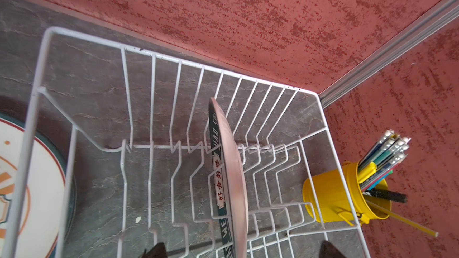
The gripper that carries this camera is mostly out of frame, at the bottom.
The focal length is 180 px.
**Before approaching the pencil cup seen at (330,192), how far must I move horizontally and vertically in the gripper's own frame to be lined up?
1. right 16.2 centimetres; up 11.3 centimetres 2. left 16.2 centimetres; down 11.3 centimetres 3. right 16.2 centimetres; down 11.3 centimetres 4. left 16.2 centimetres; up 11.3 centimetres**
3. right 16.2 centimetres; down 11.3 centimetres

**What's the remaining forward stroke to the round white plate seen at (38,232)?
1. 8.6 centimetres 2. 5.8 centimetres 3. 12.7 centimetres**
2. 5.8 centimetres

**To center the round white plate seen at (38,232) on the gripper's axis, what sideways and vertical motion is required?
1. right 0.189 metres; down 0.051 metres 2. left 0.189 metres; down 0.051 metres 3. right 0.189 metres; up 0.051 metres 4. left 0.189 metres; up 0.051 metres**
2. left 0.189 metres; down 0.051 metres

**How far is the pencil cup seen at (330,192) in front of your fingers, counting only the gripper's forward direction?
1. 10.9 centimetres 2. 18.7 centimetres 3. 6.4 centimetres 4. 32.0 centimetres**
2. 18.7 centimetres

